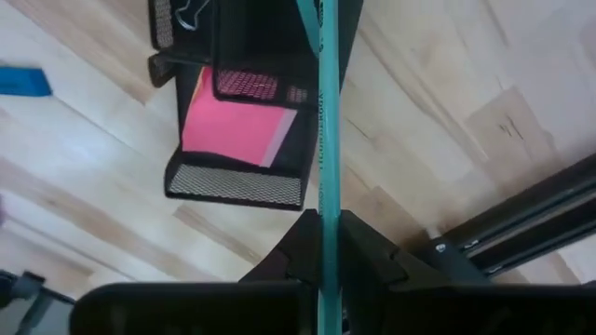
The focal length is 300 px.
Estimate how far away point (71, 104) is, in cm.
24.1
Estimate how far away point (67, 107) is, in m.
0.24
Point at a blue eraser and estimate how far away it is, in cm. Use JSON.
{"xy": [23, 82], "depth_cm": 22.5}
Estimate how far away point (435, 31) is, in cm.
20.9
